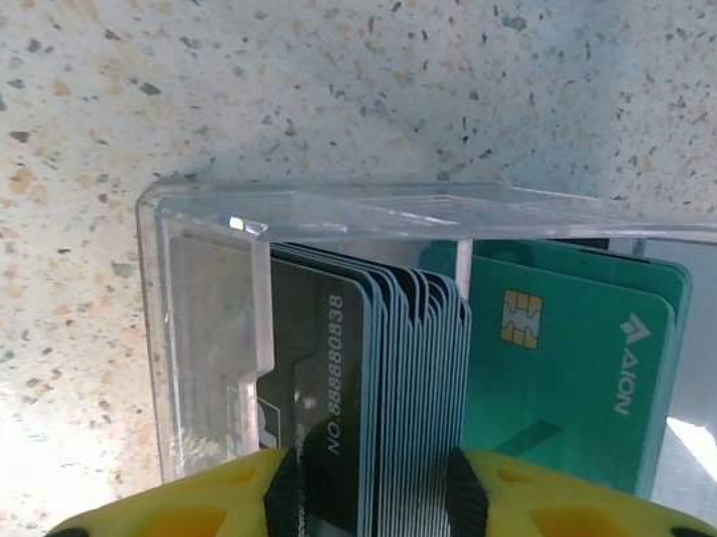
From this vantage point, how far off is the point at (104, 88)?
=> around 4.2in
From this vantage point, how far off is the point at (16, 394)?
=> around 4.5in
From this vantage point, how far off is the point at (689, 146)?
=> around 6.7in
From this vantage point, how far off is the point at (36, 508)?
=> around 4.8in
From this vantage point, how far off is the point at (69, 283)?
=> around 4.4in
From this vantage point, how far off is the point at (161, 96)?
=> around 4.4in
